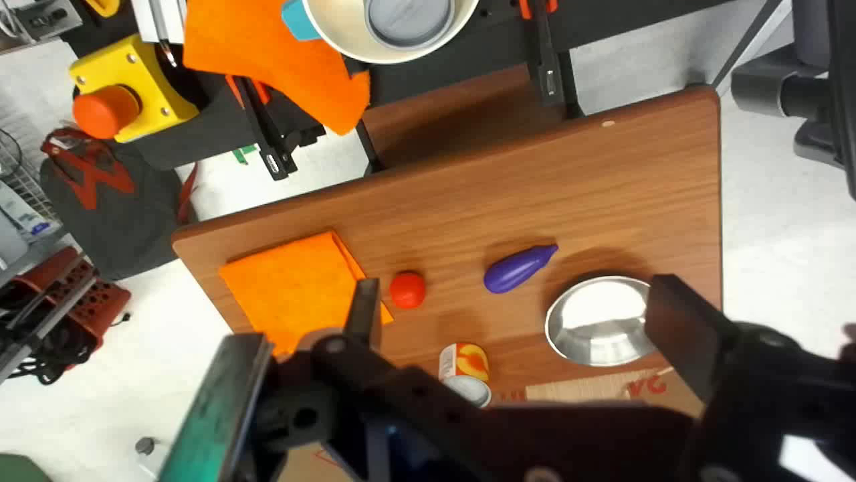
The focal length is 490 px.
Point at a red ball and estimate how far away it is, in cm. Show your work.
Position in the image: (407, 289)
Edges: (406, 270), (406, 309)
Size in the image = 309 - 270 = 39 px
Actual size ≈ 4.4 cm
Distance = focal length · actual size / size in the image = 490 · 4.4 / 39 = 55.3 cm
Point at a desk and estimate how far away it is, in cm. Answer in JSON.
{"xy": [642, 181], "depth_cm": 48.8}
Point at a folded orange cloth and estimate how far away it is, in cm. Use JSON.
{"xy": [294, 281], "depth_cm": 58.3}
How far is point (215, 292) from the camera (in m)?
0.62
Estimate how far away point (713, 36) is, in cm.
102.7
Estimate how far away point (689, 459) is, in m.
0.07
